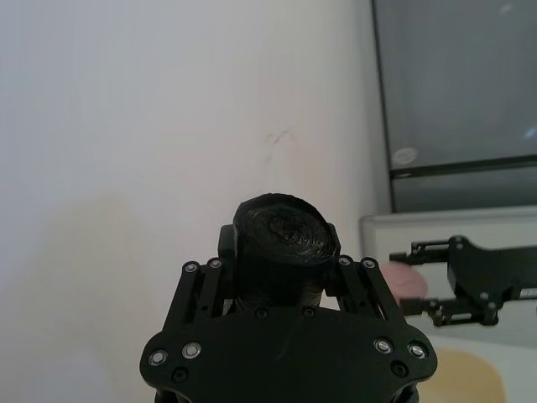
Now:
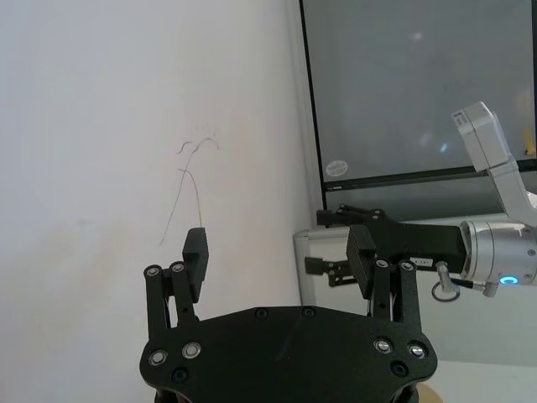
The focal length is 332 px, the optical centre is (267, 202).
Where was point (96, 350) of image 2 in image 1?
hidden
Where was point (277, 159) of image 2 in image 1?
[345, 148]
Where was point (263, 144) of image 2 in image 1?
[333, 135]
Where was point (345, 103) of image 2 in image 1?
[415, 90]
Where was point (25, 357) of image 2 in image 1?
[170, 288]
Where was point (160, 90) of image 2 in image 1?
[249, 95]
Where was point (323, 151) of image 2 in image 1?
[392, 139]
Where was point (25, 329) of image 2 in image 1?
[169, 270]
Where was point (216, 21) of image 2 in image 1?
[291, 29]
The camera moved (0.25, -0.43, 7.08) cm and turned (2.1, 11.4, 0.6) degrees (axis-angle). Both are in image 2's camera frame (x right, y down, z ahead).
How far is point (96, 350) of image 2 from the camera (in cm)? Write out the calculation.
Match in image 1: hidden, so can't triangulate
Estimated depth ≈ 24.2 cm
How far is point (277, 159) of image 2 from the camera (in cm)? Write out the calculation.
Match in image 1: (345, 148)
Lens distortion: small
Corrected for the turn = (345, 148) rotated by (-2.1, -11.4, -0.6) degrees = (277, 161)
Parallax in y = 161 − 159 = 2 px, too small to triangulate
Estimated depth ≈ 72.7 cm
